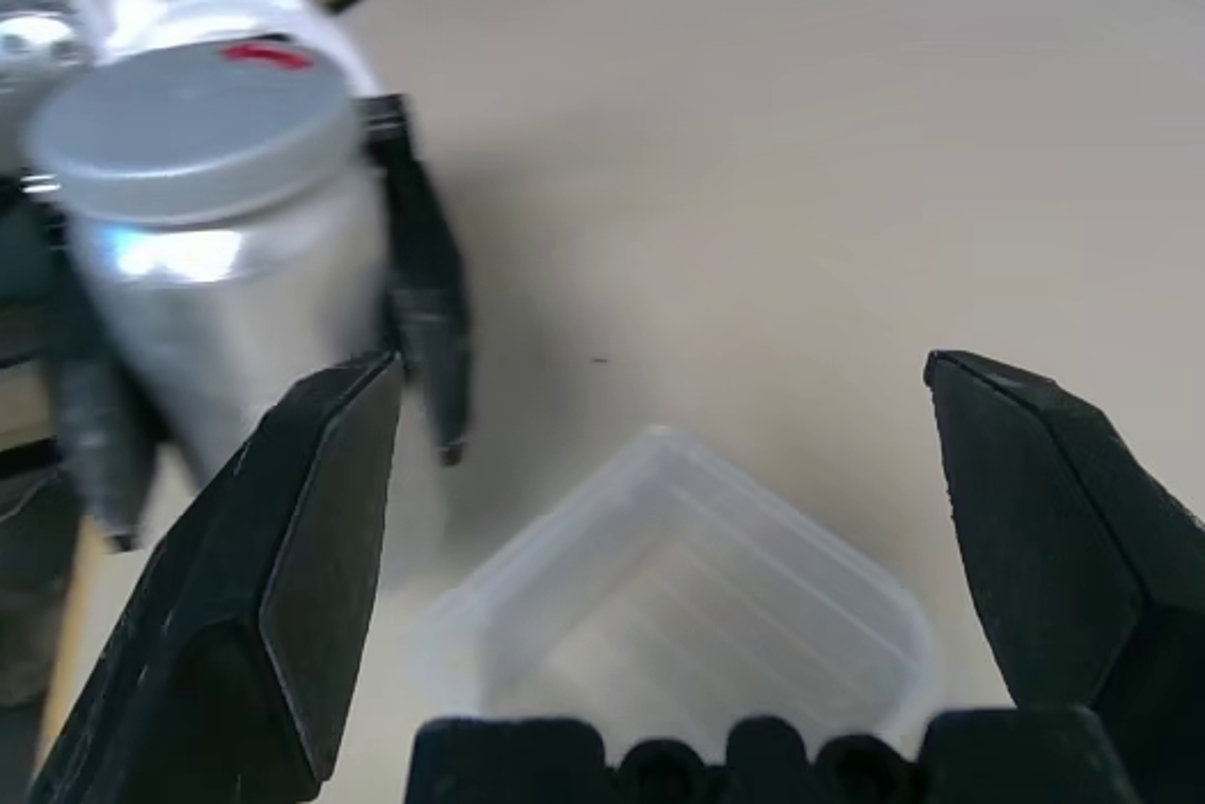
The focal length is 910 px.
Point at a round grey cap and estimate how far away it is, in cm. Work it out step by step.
Pixel: (186, 136)
Opposite edges: (33, 160), (354, 107)
Size in pixels = √((354 − 33)² + (160 − 107)²) = 325 px
True size ≈ 5.2 cm
Distance from the camera = focal length × true size ÷ size in pixels = 910 × 5.2 ÷ 325 = 14.6 cm
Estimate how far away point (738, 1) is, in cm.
61.3
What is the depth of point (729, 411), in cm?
33.0
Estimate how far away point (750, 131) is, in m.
0.48
